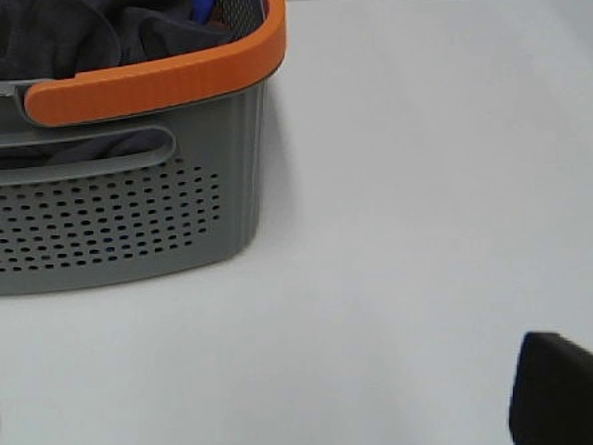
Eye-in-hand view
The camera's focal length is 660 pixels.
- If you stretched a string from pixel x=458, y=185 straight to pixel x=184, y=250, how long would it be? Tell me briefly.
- Just about 23.5 centimetres.
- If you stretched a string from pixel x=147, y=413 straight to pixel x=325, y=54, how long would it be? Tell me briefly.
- Just about 39.9 centimetres.
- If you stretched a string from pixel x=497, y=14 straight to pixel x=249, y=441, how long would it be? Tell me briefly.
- Just about 53.3 centimetres.
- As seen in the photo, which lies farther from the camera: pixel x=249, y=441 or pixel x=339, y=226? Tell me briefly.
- That's pixel x=339, y=226.
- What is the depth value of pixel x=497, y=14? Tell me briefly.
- Looks like 71.7 centimetres.
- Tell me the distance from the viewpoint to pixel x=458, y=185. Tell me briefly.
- Its depth is about 54.6 centimetres.
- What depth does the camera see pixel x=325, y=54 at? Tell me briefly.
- That's 65.7 centimetres.
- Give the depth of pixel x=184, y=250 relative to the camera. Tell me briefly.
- Somewhere near 44.9 centimetres.
